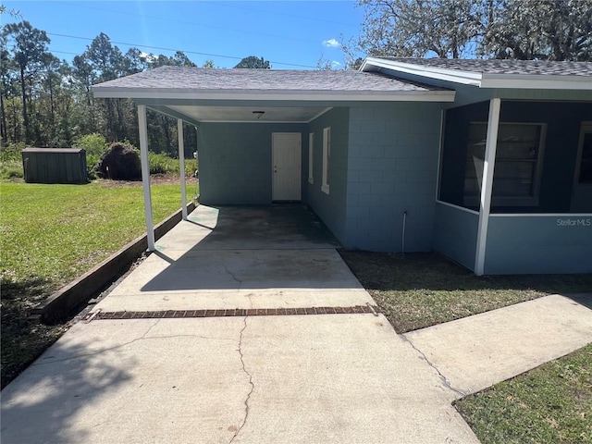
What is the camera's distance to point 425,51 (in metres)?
17.7

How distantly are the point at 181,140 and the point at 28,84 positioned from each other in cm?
4185

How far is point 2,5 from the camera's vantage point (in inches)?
201

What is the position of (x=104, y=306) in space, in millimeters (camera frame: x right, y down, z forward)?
(-2148, 947, 4211)

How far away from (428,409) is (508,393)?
0.65 meters

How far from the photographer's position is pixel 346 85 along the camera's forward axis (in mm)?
6184

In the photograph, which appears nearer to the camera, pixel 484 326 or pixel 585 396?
pixel 585 396

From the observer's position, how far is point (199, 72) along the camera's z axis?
301 inches

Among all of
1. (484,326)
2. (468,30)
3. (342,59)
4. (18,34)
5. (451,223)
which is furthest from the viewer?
(18,34)

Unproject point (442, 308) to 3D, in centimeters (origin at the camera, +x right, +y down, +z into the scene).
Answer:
(164, 97, 420)

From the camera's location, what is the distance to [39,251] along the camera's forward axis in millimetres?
6129

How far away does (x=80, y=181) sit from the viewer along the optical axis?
666 inches

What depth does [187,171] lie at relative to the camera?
2222cm

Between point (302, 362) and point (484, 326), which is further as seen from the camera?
point (484, 326)

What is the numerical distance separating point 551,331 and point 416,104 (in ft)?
13.1

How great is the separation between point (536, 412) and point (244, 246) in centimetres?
509

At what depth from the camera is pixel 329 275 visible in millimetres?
5320

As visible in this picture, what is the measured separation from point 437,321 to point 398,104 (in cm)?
377

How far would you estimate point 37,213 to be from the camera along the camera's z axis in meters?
9.48

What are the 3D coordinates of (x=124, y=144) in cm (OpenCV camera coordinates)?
(-847, -381, 1856)

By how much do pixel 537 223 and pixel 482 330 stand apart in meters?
2.56

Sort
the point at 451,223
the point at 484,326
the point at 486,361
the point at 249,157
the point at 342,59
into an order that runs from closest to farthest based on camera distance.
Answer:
the point at 486,361
the point at 484,326
the point at 451,223
the point at 249,157
the point at 342,59
